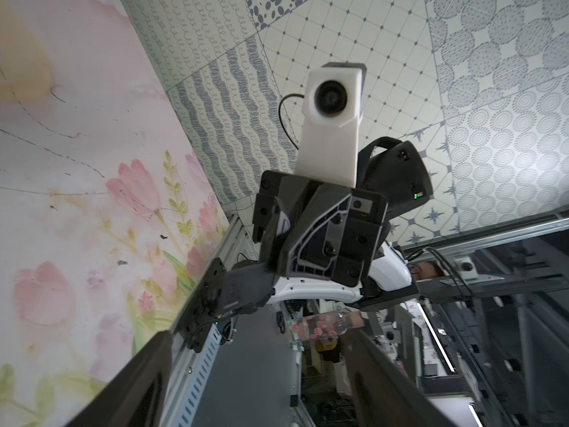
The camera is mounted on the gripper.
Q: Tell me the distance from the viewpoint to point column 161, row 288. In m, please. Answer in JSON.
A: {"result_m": 0.405}
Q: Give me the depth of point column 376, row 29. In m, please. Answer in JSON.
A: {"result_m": 0.553}
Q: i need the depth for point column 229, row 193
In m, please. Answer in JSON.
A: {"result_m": 0.761}
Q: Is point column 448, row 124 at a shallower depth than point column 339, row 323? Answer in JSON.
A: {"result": true}
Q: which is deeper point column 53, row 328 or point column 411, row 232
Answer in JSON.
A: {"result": "point column 411, row 232"}
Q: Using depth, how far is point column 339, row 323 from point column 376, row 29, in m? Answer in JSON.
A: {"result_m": 0.804}
